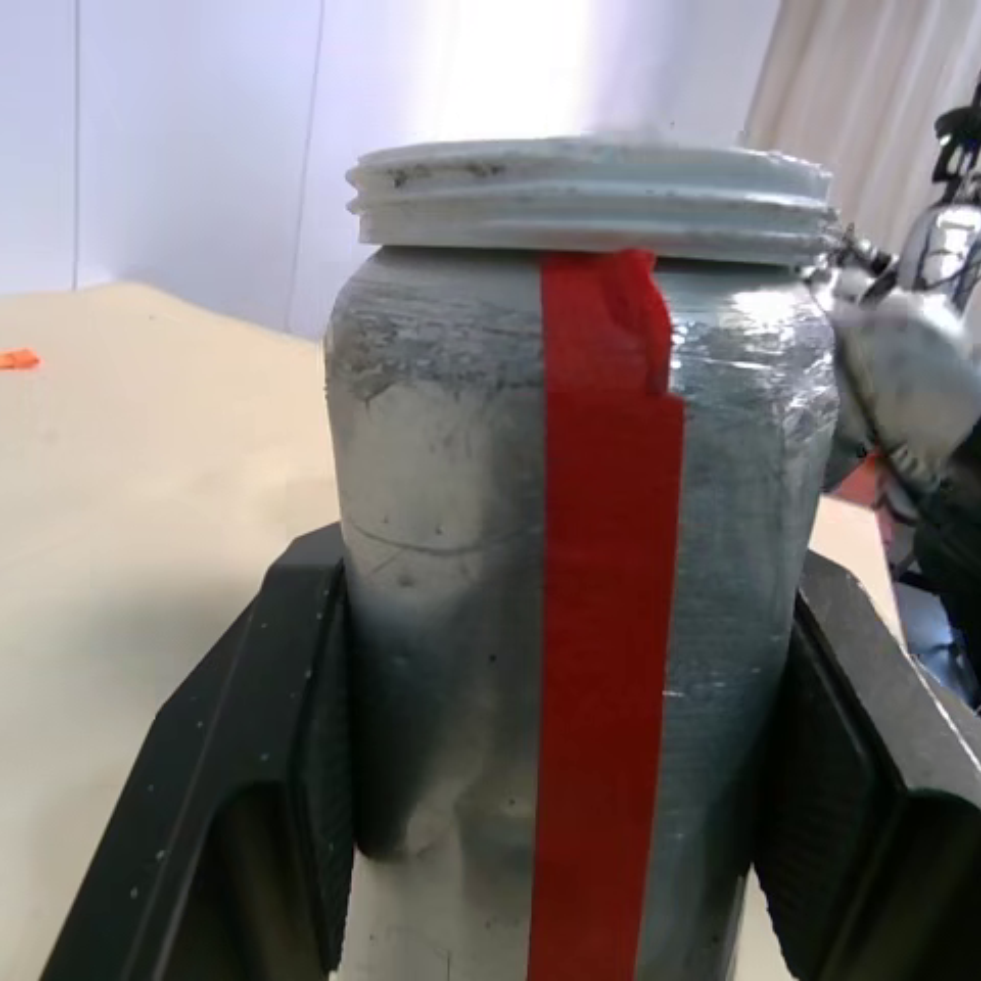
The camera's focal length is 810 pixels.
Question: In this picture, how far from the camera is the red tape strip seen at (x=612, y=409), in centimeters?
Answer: 5.8cm

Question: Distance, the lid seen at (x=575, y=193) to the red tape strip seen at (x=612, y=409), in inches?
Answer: 0.7in

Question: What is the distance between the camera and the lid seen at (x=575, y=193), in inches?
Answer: 2.4in

